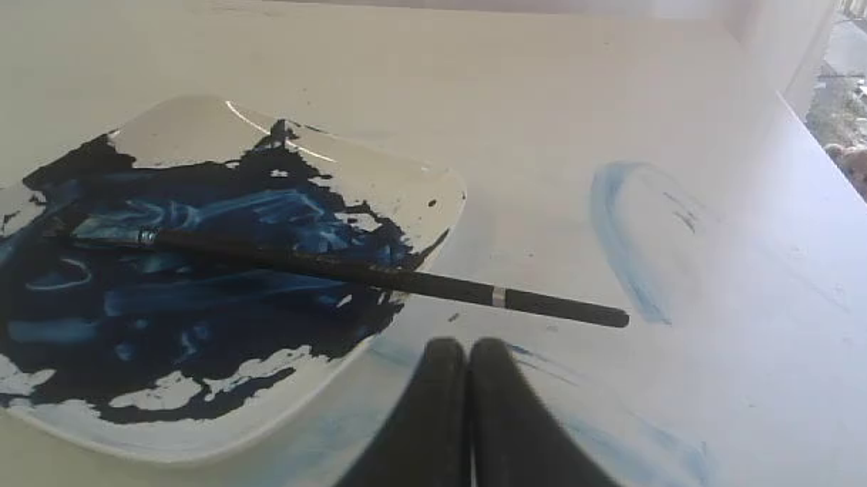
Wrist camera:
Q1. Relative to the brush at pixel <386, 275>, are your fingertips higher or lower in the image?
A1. lower

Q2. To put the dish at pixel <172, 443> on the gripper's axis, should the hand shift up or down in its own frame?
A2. down

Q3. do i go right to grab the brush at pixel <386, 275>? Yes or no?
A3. no

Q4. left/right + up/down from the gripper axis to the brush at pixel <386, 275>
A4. left: 3.3 cm, down: 7.8 cm

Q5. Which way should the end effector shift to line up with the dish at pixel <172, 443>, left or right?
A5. left

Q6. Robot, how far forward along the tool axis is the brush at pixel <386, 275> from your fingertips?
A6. 21.1 cm

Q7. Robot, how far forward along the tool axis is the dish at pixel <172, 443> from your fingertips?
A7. 12.3 cm

